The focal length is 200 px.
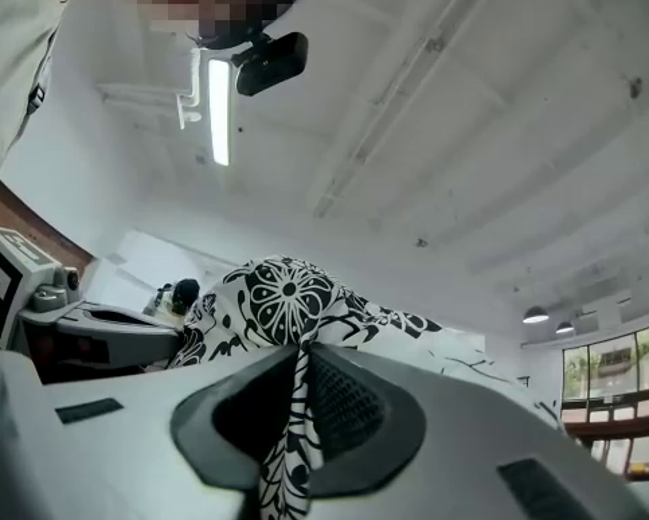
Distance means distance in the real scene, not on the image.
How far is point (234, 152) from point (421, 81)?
2.535 metres

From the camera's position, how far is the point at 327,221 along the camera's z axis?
3714 mm

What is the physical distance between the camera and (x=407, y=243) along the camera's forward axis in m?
4.177

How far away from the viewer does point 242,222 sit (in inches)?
126.00

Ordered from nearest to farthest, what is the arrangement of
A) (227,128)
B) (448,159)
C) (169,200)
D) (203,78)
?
(203,78)
(227,128)
(448,159)
(169,200)

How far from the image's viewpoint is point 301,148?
2.445 m

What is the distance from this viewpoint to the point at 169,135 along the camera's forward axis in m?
2.064

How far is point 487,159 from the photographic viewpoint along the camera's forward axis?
2.121 meters

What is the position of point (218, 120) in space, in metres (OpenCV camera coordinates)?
(-1.003, -1.345, 1.542)

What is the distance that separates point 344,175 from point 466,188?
1.857 meters

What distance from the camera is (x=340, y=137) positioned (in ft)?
7.067

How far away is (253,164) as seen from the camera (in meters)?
2.782

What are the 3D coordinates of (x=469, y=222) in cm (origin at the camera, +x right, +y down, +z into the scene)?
(260.9, -63.6, 323.7)

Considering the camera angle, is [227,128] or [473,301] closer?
[227,128]

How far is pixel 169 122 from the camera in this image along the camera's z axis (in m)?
1.889

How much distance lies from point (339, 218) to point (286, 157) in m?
1.579

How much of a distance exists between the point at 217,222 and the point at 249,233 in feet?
1.913

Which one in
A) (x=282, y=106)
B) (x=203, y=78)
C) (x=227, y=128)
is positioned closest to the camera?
(x=203, y=78)

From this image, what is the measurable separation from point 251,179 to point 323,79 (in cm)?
195.8

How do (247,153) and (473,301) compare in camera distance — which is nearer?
(247,153)

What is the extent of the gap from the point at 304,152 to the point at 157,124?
6.853 ft

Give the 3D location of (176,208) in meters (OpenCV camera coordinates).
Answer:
(-2.509, -0.853, 2.877)

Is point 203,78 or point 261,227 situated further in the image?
point 261,227
